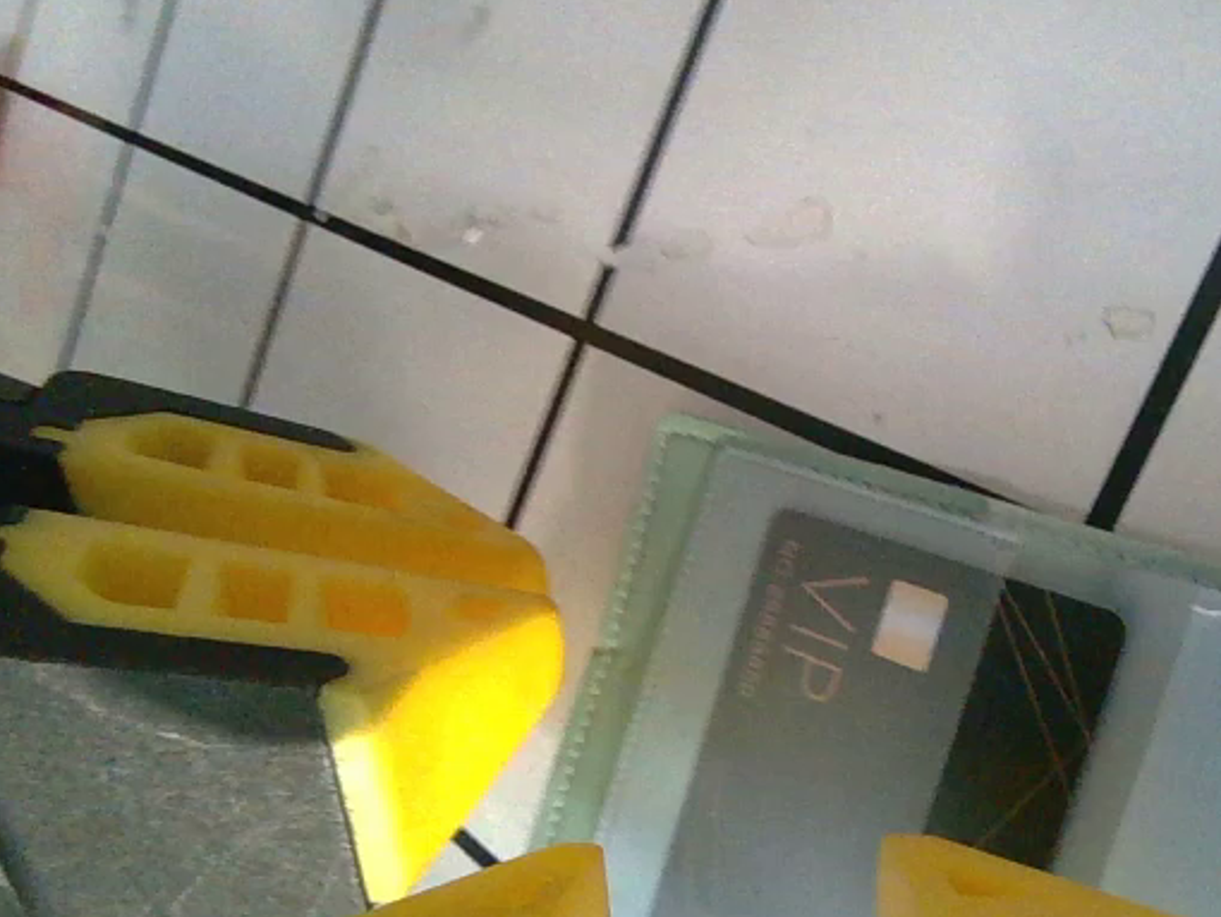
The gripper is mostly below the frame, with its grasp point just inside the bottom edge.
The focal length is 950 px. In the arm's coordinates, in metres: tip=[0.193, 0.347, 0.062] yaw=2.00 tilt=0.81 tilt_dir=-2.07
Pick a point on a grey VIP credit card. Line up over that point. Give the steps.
Grey VIP credit card: pixel (791, 796)
Spot straight below the gripper: (901, 832)
Offset right in the image ≈ -0.017 m
Offset up in the image ≈ 0.004 m
Image right, in the arm's axes = (cos(yaw), sin(yaw)) = (cos(2.00), sin(2.00)) = (-0.416, 0.909)
Image up, in the arm's axes = (-sin(yaw), cos(yaw)) = (-0.909, -0.416)
Move = offset right × image right + offset up × image up = -0.017 × (-0.416, 0.909) + 0.004 × (-0.909, -0.416) = (0.003, -0.017) m
Goal = tip + move = (0.193, 0.347) + (0.003, -0.017) = (0.196, 0.330) m
Length of the move = √(0.003² + (-0.017)²) = 0.017 m
Lined up already (within 0.02 m)? 0.017 < 0.02, so yes
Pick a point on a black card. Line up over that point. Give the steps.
Black card: pixel (1042, 702)
Spot straight below the gripper: (901, 832)
Offset right in the image ≈ 0.020 m
Offset up in the image ≈ 0.017 m
Image right, in the arm's axes = (cos(yaw), sin(yaw)) = (cos(2.00), sin(2.00)) = (-0.416, 0.909)
Image up, in the arm's axes = (-sin(yaw), cos(yaw)) = (-0.909, -0.416)
Move = offset right × image right + offset up × image up = 0.020 × (-0.416, 0.909) + 0.017 × (-0.909, -0.416) = (-0.024, 0.011) m
Goal = tip + move = (0.193, 0.347) + (-0.024, 0.011) = (0.169, 0.358) m
Length of the move = √((-0.024)² + 0.011²) = 0.026 m
Lined up already (within 0.02 m)? 0.026 ≥ 0.02, so no
